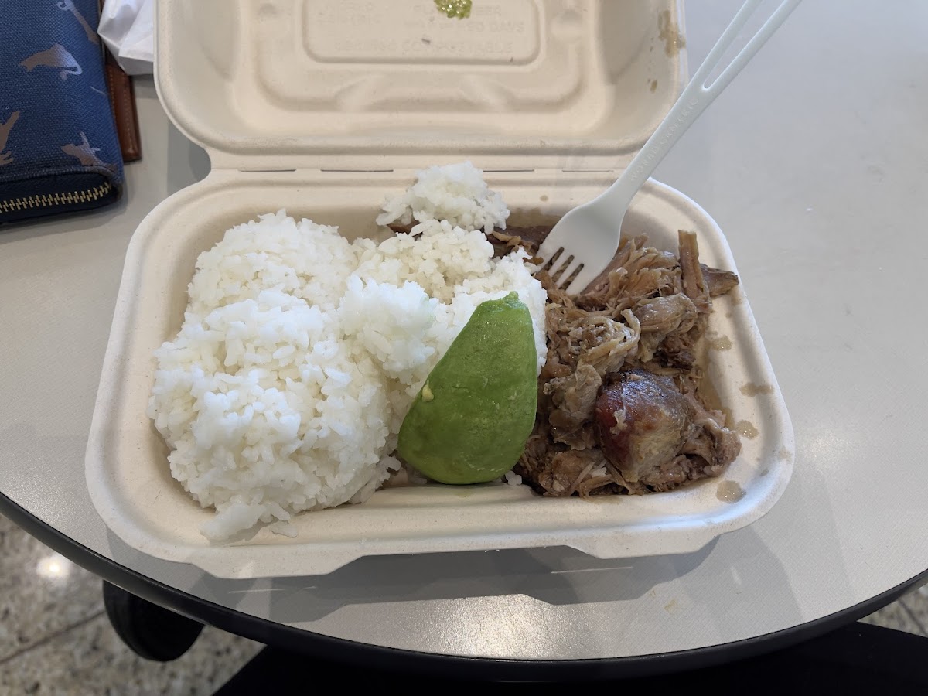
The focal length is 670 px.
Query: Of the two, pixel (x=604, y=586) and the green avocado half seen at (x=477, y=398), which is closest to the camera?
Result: the green avocado half seen at (x=477, y=398)
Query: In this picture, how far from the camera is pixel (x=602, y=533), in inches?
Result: approximately 8.3 inches
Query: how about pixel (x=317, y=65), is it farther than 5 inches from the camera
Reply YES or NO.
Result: YES
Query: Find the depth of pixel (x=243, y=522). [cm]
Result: approximately 20.4 centimetres
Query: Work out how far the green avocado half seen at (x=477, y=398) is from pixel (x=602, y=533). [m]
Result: approximately 0.058 metres
